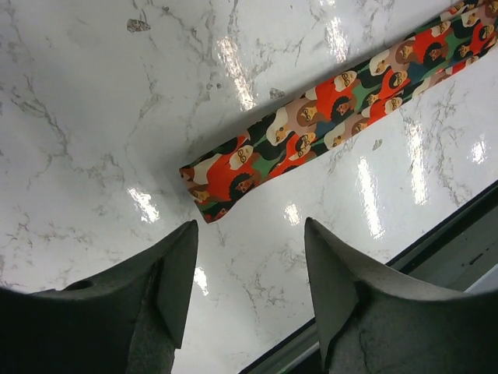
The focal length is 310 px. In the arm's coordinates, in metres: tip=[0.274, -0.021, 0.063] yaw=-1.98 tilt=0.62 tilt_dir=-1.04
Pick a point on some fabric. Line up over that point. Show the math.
Fabric: at (339, 108)
Going straight down, the gripper lands at: (227, 199)
Gap right in the image ~ 0.083 m
Gap up in the image ~ 0.046 m
Image right, in the arm's axes = (cos(yaw), sin(yaw)) = (cos(-1.98), sin(-1.98)) = (-0.398, -0.917)
Image up, in the arm's axes = (-sin(yaw), cos(yaw)) = (0.917, -0.398)
Move = gap right * image right + gap up * image up = 0.083 * (-0.398, -0.917) + 0.046 * (0.917, -0.398) = (0.009, -0.094) m
New position = tip + move = (0.274, -0.021) + (0.009, -0.094) = (0.283, -0.115) m
Distance to move = sqrt(0.009**2 + (-0.094)**2) = 0.094 m
Already lined up (within 0.02 m)? 0.094 >= 0.02, so no
